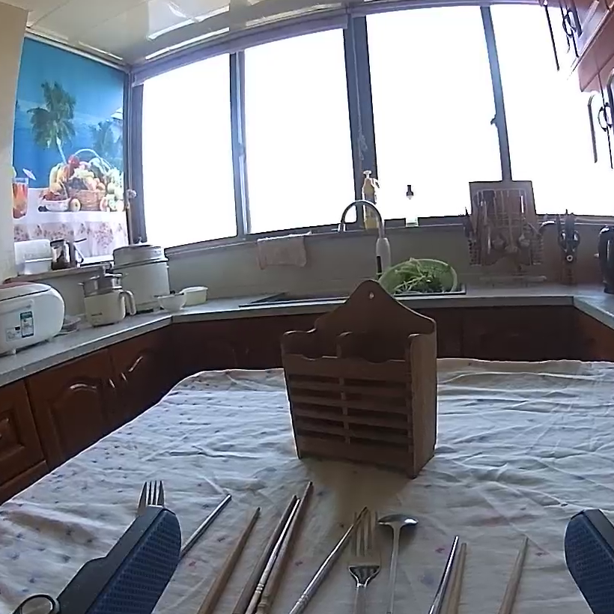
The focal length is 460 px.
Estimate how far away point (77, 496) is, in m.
0.418
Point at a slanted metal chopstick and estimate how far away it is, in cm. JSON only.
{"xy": [296, 611], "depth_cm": 27.0}
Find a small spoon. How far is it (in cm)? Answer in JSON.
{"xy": [389, 600], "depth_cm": 27.9}
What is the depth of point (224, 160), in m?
2.179
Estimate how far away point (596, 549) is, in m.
0.087
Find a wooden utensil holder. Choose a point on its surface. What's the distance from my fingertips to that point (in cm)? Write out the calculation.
Where the fingertips would meet: pixel (374, 503), depth ~ 12.9 cm
Wooden utensil holder: pixel (359, 383), depth ~ 44.7 cm
Forward = object depth - fingertip depth = 44.7 - 12.9 = 31.8 cm
Right of the fingertips ~ -1.1 cm
Down from the fingertips ~ -2.9 cm
Total distance = sqrt(forward**2 + right**2 + down**2) = sqrt(31.8**2 + (-1.1)**2 + (-2.9)**2) = 32.0 cm
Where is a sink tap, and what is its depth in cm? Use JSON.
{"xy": [383, 254], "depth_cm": 184.1}
